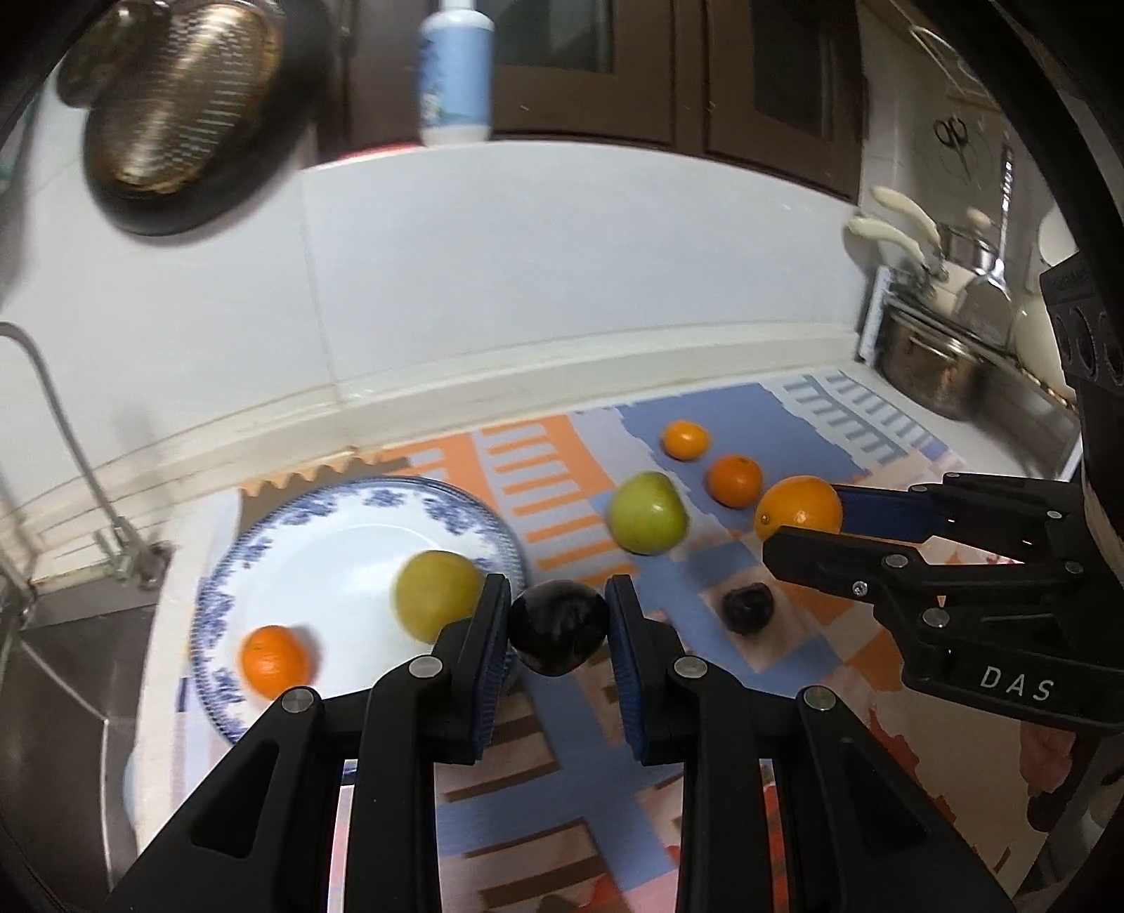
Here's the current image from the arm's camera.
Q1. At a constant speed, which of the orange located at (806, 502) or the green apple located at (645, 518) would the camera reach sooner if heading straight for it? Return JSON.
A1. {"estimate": "the orange"}

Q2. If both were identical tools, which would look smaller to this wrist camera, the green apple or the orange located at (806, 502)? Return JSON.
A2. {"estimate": "the green apple"}

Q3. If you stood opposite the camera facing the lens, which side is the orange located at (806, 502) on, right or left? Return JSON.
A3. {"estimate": "left"}

